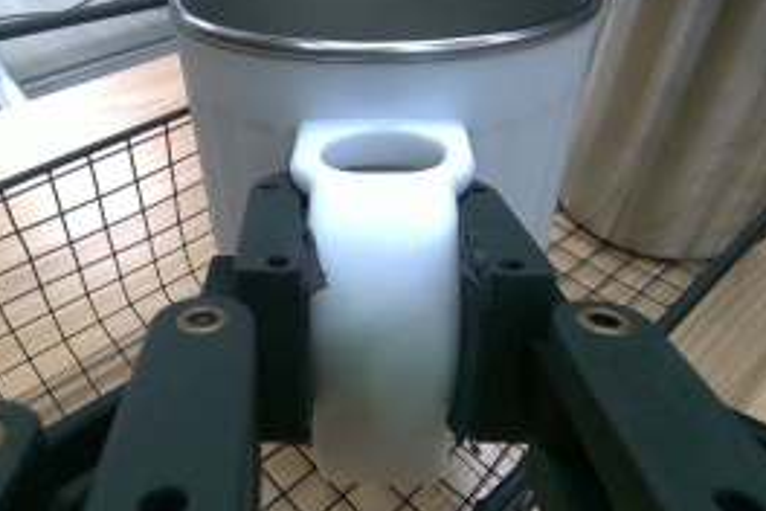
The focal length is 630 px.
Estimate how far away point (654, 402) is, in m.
0.062
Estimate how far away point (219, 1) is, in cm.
16.3
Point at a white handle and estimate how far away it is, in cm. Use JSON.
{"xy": [384, 332], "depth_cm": 8.5}
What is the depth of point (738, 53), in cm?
20.8
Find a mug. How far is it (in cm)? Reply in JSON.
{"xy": [384, 59], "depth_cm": 10.1}
